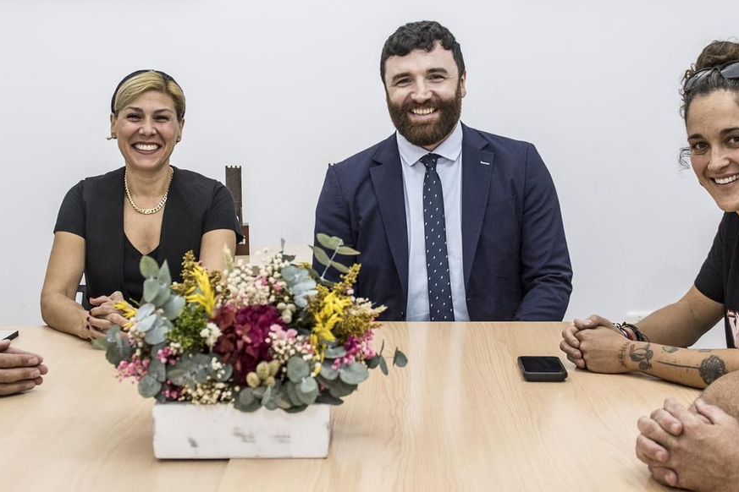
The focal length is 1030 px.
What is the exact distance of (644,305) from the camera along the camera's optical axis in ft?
13.6

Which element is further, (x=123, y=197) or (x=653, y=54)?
(x=653, y=54)

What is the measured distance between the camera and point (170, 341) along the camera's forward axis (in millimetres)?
1706

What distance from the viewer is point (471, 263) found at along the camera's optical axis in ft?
10.8

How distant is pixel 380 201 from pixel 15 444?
1663 millimetres

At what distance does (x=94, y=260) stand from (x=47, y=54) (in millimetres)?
1186

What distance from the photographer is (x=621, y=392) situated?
2.18m

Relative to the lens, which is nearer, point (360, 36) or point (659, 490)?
point (659, 490)

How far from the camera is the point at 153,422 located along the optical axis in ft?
5.98

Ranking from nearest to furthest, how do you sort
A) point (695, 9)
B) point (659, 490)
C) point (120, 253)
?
point (659, 490) < point (120, 253) < point (695, 9)

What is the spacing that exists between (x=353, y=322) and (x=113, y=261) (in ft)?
5.11

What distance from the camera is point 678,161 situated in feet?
12.7

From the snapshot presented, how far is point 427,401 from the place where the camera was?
2.10m

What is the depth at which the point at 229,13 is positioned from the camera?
391 centimetres

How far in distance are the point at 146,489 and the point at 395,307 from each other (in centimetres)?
170

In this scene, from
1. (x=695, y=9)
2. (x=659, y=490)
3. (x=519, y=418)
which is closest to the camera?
(x=659, y=490)

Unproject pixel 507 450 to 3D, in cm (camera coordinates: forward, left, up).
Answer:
(180, -24, -35)

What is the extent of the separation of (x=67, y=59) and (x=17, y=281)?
0.90 metres

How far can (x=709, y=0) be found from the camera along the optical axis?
3947 mm

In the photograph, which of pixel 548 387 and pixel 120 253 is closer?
pixel 548 387

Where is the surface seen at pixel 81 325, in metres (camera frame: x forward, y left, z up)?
(2.66, 0.74, -0.20)

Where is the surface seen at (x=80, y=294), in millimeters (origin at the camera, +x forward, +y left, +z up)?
(3338, 935, -154)

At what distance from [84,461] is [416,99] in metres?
1.85
